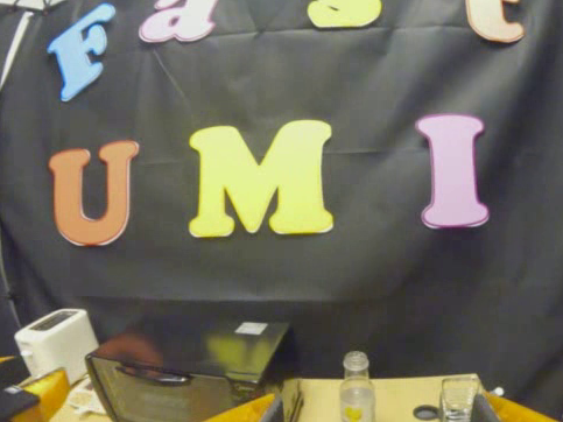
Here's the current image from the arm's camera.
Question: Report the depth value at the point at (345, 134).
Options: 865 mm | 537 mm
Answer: 865 mm

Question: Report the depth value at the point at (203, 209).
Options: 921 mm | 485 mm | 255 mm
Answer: 921 mm

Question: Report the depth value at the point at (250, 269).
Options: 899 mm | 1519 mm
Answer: 899 mm

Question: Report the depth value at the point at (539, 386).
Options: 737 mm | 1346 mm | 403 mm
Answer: 737 mm

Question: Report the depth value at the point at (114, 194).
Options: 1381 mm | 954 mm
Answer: 954 mm

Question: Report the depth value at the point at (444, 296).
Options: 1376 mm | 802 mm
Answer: 802 mm

